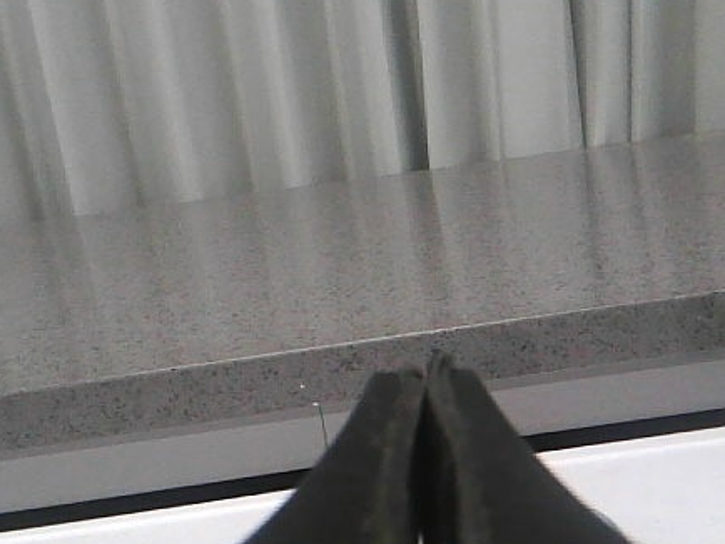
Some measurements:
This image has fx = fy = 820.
Q1. So how far away from us is the spot at pixel (560, 473) in this picture, in m? Roughly is fine. Reply in plain English.
A1. About 0.52 m.

Q2. Taking 0.06 m as the threshold, is the spot at pixel (393, 409) beyond it from the camera? Yes or no?
A2. yes

Q3. distance from camera to the spot at pixel (685, 466), in m? Roughly is fine. Reply in plain English.
A3. It's 0.50 m away.

Q4. Let me know the depth of the spot at pixel (147, 104). Report lengths in m. Roughly is fine. Reply in plain English.
A4. 1.13 m.

